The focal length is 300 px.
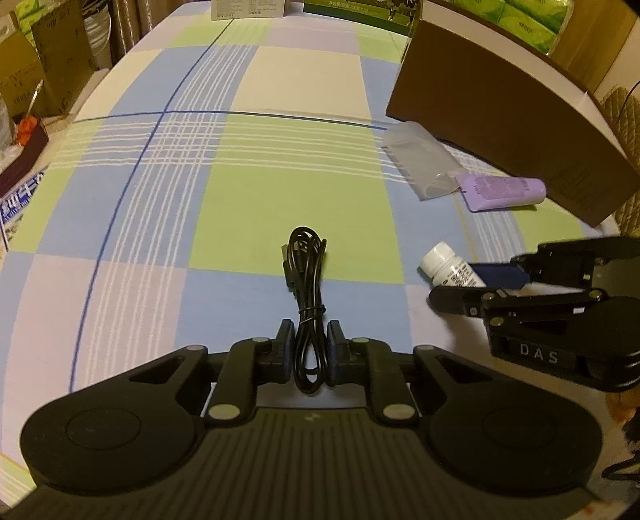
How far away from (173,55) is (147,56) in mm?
45

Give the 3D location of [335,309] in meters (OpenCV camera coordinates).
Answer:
(0.014, 0.034, 0.187)

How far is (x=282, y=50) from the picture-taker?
0.34m

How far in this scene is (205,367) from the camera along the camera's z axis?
9.1cm

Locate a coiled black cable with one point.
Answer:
(308, 260)

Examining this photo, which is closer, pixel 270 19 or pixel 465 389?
pixel 465 389

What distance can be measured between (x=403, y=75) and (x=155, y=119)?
0.25 m

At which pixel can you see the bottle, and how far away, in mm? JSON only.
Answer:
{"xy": [440, 260], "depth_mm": 186}

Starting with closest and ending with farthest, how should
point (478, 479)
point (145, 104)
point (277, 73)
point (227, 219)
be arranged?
point (478, 479)
point (227, 219)
point (145, 104)
point (277, 73)

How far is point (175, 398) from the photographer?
0.06m

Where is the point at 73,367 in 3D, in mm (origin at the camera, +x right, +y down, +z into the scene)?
(-156, 73, 138)

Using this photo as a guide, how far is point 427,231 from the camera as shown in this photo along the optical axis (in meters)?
0.23

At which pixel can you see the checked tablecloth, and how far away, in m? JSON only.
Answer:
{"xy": [279, 192], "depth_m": 0.226}

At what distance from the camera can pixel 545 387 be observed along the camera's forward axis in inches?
6.73

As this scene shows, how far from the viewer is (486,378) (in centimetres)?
7.0

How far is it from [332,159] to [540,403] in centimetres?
23.6

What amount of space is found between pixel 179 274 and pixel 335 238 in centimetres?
11.0

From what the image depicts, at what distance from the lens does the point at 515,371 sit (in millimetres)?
176

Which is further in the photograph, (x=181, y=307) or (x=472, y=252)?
(x=472, y=252)

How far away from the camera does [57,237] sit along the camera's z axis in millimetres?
178
